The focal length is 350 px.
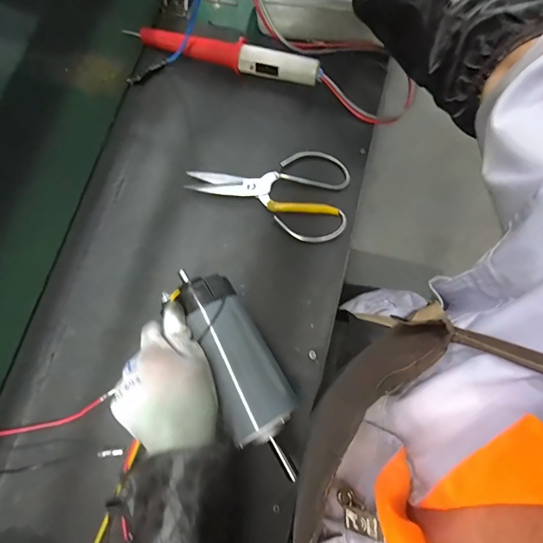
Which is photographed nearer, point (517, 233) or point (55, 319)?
point (517, 233)

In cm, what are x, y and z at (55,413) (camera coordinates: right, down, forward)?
(-23.5, 15.5, 37.7)

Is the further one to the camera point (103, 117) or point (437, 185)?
point (437, 185)

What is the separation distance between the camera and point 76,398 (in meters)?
0.382

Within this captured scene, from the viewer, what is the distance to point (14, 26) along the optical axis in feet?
1.688

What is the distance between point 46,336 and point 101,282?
0.280ft

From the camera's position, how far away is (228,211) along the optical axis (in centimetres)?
43.5

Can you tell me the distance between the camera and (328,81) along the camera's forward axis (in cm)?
45.5

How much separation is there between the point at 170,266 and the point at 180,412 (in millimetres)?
204

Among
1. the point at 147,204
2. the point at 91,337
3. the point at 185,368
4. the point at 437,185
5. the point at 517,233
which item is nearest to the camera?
the point at 517,233

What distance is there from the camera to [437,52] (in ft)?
1.068

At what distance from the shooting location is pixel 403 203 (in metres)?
1.162

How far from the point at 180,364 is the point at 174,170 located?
26.5 centimetres

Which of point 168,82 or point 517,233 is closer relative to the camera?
point 517,233

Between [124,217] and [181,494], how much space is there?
1.072 feet

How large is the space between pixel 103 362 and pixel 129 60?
406 mm

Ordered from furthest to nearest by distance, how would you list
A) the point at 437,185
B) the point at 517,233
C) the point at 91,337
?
the point at 437,185
the point at 91,337
the point at 517,233

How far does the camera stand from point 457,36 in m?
0.305

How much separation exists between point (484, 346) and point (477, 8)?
294mm

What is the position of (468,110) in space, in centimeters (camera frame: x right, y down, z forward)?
(19.2, -15.7, 33.7)

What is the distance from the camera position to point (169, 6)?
505 millimetres

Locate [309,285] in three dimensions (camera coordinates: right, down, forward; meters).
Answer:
(0.046, 0.017, 0.420)

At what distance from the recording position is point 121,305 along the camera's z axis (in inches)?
16.48
